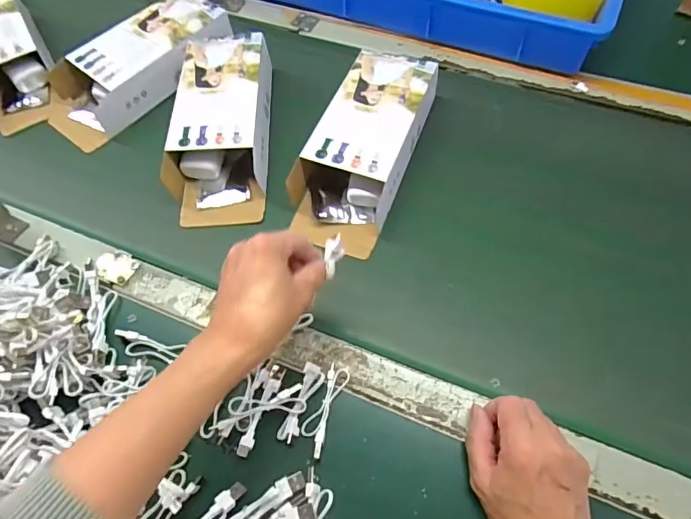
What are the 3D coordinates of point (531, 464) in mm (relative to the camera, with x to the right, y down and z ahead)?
(130, 143, 332)

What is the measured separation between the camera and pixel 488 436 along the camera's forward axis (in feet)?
1.22

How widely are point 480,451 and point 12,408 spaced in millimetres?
386

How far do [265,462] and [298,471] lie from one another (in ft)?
0.10

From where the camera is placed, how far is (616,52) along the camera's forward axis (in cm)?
63.2

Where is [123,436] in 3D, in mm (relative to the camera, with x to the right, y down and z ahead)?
(-128, 102, 274)

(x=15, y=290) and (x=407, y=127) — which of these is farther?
(x=407, y=127)

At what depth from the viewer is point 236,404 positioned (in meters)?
0.41

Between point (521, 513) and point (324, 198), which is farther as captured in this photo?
point (324, 198)

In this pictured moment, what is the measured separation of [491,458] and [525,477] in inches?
1.30

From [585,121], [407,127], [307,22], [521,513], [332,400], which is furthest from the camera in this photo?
[307,22]

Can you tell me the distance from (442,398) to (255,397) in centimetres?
16.4

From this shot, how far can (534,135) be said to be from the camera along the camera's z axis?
579mm

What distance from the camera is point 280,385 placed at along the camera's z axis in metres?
0.42

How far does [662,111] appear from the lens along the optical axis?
57.2 centimetres

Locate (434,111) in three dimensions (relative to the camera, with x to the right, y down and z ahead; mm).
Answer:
(109, -183, 587)

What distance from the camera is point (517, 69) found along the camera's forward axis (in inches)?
24.26

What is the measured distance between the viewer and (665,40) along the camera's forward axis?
645mm

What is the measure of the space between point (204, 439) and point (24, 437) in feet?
0.46

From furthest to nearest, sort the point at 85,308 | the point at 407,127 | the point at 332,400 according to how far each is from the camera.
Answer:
the point at 407,127 → the point at 85,308 → the point at 332,400

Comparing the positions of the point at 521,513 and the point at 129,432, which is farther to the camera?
the point at 521,513

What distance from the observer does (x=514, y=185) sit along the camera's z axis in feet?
1.87

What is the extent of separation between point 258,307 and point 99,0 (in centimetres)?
81.6
